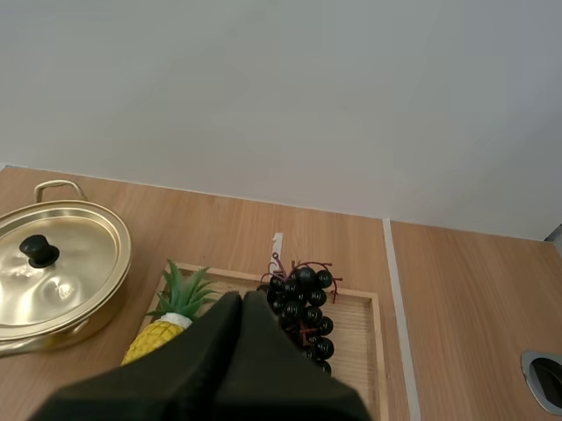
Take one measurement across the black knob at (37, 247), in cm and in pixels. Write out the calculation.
True size: about 3.4 cm
Edges: (30, 236), (49, 265)
Apparent size = sqrt((49 - 30)^2 + (265 - 236)^2) = 35 px
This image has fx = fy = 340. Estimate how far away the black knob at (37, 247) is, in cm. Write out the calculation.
Distance from the camera = focal length * true size / apparent size = 340 * 3.4 / 35 = 33.0 cm
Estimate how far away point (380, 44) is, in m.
0.347
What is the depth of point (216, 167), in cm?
49.4
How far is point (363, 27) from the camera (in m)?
0.337
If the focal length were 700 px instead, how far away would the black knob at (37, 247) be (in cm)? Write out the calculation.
Distance from the camera = focal length * true size / apparent size = 700 * 3.4 / 35 = 68.0 cm
